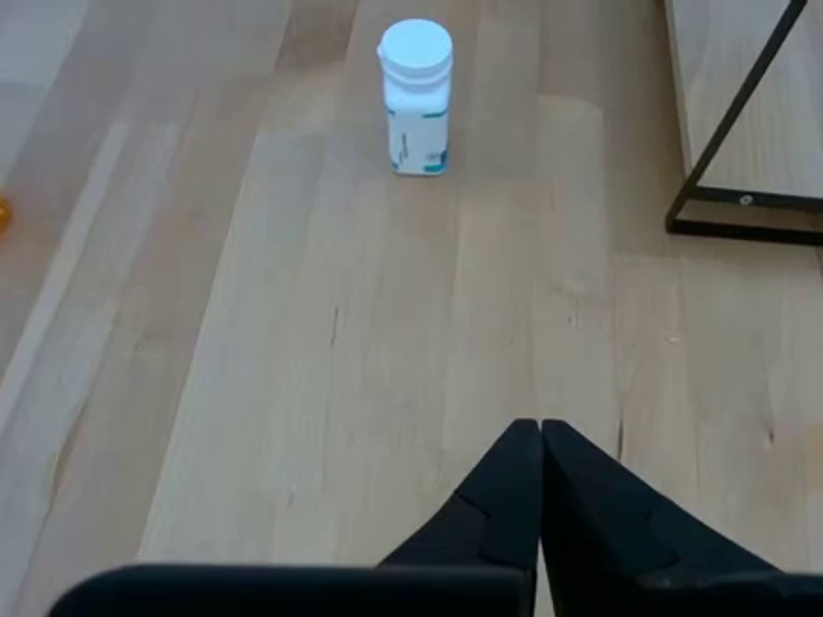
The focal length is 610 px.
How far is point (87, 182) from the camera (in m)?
0.38
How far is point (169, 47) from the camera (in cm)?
42.7
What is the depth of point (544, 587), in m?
0.30
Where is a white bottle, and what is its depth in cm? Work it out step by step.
Pixel: (417, 44)
Opposite edges: (385, 96), (448, 96)
Size in the image = 448 - 385 = 63 px
Real size: about 3.6 cm
Depth = focal length * real size / size in the image = 610 * 3.6 / 63 = 34.9 cm
